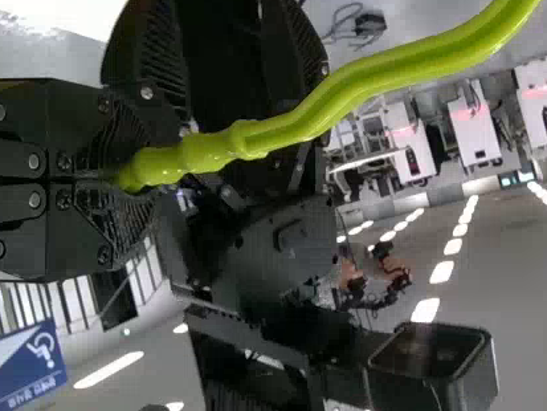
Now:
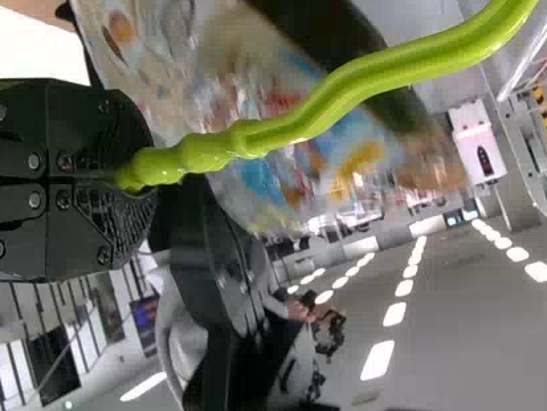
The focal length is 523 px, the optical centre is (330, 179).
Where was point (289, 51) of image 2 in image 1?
moved
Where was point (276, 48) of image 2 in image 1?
moved
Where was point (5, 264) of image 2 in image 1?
on the gripper
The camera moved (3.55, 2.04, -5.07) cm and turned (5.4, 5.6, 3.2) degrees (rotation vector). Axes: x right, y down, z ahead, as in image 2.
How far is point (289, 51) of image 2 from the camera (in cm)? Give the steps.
Same point in image 1: it moved, so can't triangulate
Depth by eye ≈ 17.6 cm
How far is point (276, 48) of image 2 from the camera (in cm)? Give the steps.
Same point in image 1: it moved, so can't triangulate
Depth by eye ≈ 17.7 cm
